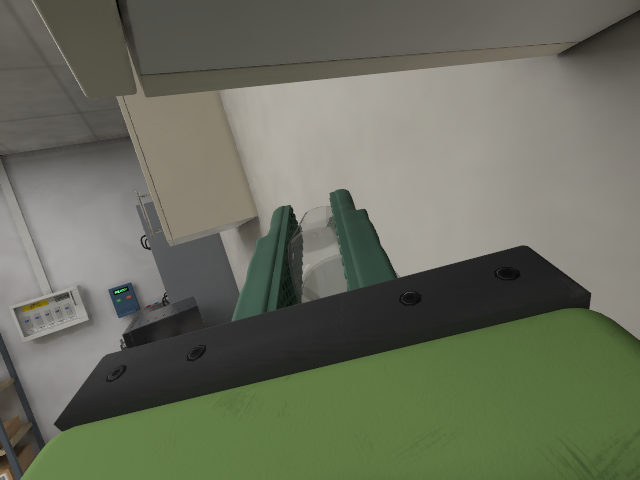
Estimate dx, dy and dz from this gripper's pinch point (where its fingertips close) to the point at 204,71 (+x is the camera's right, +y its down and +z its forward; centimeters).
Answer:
(-4.3, -5.3, -6.2)

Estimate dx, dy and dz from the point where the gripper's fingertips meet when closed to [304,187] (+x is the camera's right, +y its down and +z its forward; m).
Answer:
(-0.035, -0.114, 0.574)

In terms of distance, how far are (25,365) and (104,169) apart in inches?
67.62

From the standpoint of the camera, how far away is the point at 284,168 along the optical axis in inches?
32.78

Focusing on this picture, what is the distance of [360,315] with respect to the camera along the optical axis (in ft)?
0.222

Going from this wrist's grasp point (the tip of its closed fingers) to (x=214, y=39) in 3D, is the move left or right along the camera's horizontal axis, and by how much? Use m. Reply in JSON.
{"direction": "left", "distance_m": 0.033}

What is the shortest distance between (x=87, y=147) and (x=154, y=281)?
4.314ft

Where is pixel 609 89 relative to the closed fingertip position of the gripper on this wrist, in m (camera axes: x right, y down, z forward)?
(0.221, -0.099, 0.050)

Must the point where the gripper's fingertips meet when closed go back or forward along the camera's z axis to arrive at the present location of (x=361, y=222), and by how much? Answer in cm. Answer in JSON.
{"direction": "back", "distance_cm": 5.3}

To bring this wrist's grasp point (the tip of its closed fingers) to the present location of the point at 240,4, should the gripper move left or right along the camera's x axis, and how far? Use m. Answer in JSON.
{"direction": "left", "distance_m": 0.021}

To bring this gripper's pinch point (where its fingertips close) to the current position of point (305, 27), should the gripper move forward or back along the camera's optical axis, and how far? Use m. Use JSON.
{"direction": "back", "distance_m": 0.070}

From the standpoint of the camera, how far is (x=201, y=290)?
2.182 metres

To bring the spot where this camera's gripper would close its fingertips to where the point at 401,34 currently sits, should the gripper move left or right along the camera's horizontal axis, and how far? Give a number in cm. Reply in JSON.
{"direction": "right", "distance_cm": 4.0}

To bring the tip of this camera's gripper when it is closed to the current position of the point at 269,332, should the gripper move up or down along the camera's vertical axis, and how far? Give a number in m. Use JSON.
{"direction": "down", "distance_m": 0.035}

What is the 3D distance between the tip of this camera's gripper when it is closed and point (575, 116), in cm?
24.2

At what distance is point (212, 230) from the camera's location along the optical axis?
1241 millimetres

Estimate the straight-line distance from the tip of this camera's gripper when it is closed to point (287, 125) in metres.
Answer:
0.613

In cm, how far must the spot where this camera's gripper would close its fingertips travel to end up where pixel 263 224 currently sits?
101.4

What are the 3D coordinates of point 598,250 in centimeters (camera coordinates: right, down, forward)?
(24.3, 0.9, 27.2)

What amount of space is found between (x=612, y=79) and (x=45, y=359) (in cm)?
355.8
